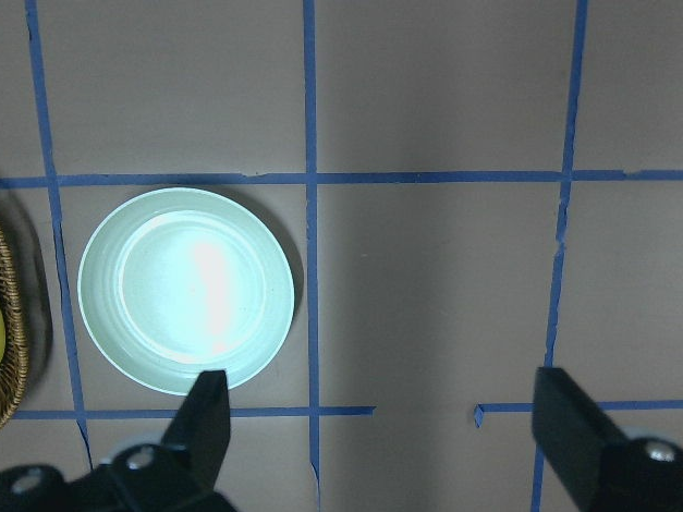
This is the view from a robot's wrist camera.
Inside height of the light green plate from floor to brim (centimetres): 1.6 cm
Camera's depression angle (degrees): 78 degrees
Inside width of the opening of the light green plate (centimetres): 18.8 cm
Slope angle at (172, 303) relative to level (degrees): 2 degrees
